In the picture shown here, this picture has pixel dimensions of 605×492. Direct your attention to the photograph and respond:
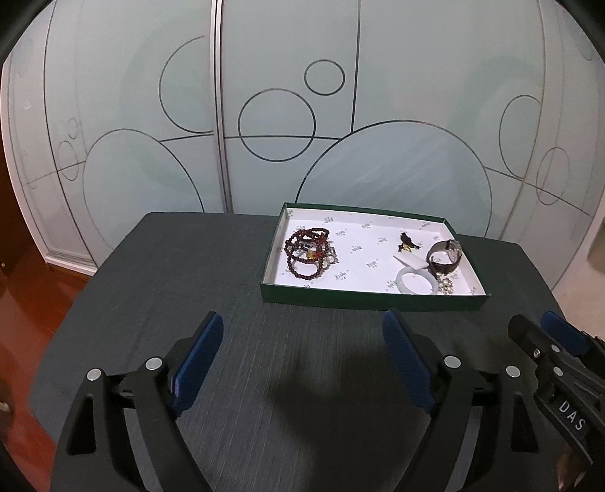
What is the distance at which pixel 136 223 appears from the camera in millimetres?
583

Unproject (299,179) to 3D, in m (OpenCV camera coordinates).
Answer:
(-0.006, -0.136, 0.477)

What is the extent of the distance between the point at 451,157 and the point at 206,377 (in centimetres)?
56.0

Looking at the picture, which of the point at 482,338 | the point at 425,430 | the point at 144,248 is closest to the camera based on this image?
the point at 425,430

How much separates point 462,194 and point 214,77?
1.888 feet

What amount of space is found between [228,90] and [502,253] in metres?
0.674

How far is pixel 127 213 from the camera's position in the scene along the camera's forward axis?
564mm

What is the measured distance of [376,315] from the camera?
290 millimetres

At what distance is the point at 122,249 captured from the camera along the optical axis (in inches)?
14.79

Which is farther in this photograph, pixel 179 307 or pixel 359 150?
pixel 359 150

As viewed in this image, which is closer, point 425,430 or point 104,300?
point 425,430

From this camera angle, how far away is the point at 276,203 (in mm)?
515

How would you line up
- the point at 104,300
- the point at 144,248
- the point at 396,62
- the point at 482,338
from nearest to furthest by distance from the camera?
1. the point at 482,338
2. the point at 104,300
3. the point at 396,62
4. the point at 144,248

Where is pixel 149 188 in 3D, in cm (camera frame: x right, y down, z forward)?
(-39.3, -15.1, 51.0)

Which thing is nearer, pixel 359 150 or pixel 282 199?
pixel 359 150

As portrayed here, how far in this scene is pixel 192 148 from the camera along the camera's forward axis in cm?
44.7

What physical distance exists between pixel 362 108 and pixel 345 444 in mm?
490

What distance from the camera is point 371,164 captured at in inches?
17.29

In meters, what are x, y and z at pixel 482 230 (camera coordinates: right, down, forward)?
(0.469, -0.043, 0.492)

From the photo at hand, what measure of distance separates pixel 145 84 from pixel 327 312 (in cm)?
58.4

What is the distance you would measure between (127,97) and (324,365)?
2.163 feet

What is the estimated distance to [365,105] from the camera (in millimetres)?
368

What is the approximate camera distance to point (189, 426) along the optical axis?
0.168 m
